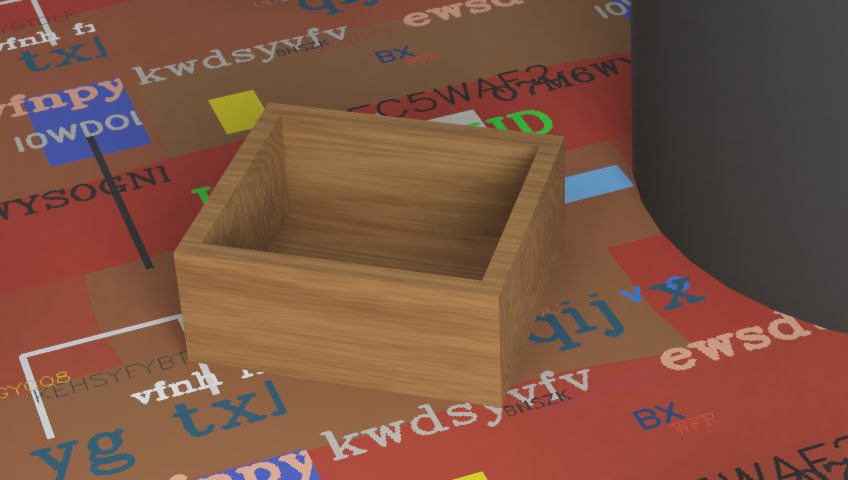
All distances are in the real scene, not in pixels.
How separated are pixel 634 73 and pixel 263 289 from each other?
0.466 ft

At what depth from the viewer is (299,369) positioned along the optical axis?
592 mm

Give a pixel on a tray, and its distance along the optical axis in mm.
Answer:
[378,220], 649 mm

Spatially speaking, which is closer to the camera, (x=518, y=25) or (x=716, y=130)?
(x=716, y=130)

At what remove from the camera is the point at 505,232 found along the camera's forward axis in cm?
58.1

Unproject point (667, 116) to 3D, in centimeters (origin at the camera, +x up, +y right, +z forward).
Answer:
(3.6, 7.1, 61.5)

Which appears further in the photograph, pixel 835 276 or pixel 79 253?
pixel 79 253

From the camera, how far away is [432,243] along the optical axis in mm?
639

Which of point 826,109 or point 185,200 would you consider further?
point 185,200

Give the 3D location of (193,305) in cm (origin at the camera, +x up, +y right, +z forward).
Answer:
(-1.8, -6.5, 58.9)

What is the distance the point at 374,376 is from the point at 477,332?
37mm

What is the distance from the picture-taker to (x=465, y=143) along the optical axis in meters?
0.623

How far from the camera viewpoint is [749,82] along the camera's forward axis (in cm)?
57.3

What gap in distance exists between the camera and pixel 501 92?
0.714 m

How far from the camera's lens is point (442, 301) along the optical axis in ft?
1.847

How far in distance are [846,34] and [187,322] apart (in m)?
0.199

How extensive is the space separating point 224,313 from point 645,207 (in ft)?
0.477

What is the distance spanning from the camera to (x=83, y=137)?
70.2 cm
